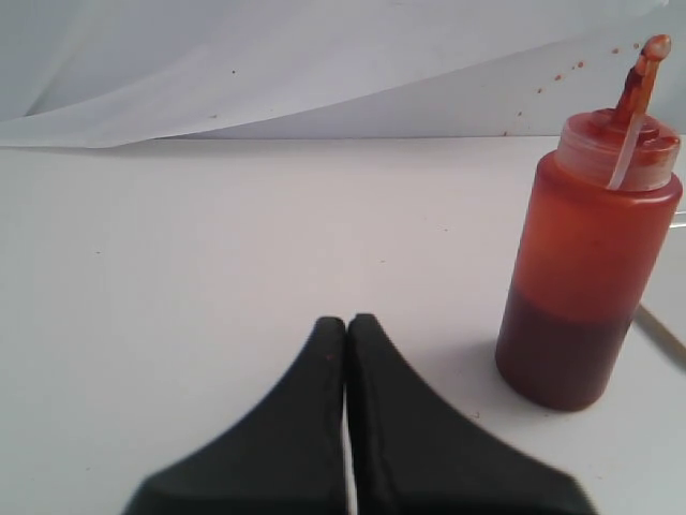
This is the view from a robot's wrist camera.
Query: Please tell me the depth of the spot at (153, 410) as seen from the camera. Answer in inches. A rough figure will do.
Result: 13
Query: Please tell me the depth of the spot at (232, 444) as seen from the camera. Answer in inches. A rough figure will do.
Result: 3
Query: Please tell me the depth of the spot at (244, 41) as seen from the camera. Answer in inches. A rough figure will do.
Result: 24
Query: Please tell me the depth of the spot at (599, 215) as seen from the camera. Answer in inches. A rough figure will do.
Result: 10
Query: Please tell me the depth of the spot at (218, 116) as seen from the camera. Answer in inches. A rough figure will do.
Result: 26
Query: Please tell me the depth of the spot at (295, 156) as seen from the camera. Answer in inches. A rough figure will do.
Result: 26
